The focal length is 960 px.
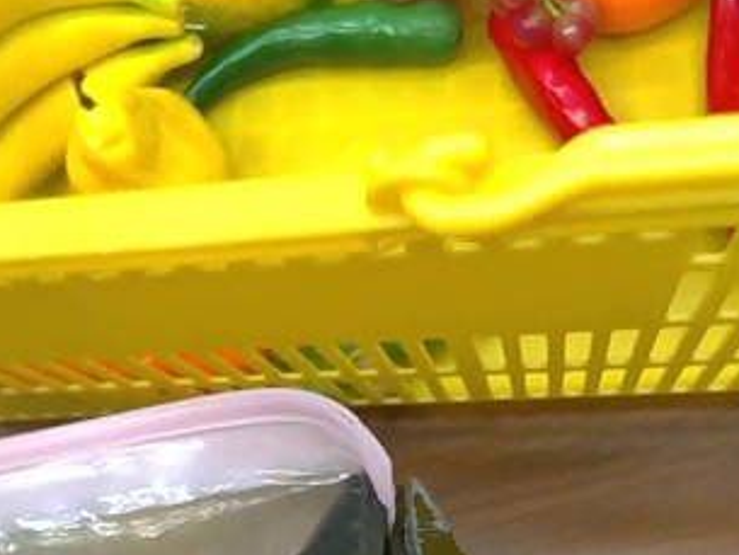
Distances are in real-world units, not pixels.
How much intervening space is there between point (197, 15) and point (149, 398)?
192 millimetres

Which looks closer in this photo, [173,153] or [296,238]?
[296,238]

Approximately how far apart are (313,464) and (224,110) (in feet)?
1.264

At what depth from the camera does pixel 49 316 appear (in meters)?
0.287

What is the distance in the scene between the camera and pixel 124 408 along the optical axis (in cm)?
41.7

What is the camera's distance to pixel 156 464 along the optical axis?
146 millimetres

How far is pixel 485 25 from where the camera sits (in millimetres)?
481

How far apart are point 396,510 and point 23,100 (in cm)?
39.1

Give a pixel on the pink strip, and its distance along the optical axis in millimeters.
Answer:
[39, 466], 147 millimeters

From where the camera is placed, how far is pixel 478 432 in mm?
406

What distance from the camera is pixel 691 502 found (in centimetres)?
37.4

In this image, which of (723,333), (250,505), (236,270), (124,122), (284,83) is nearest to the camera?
(250,505)

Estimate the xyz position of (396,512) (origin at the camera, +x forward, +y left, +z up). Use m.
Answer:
(0.125, -0.004, -0.031)

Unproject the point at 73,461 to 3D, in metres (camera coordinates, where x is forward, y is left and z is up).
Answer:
(0.147, 0.046, -0.029)

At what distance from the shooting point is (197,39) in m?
0.482

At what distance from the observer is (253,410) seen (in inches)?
5.53

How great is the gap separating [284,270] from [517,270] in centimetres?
6.0
